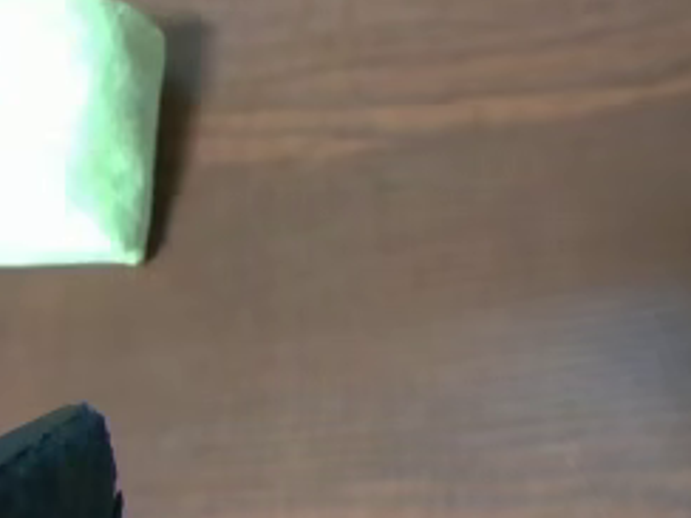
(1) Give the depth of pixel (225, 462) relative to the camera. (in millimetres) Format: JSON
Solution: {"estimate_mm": 378}
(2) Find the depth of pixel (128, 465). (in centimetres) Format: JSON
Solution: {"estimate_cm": 39.2}
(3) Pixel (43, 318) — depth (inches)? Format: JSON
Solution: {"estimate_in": 17.3}
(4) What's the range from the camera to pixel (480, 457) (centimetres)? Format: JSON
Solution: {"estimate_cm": 34.5}
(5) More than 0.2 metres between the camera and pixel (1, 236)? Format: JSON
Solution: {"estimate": true}
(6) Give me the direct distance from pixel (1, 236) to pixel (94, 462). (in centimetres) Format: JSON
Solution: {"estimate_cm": 35.1}
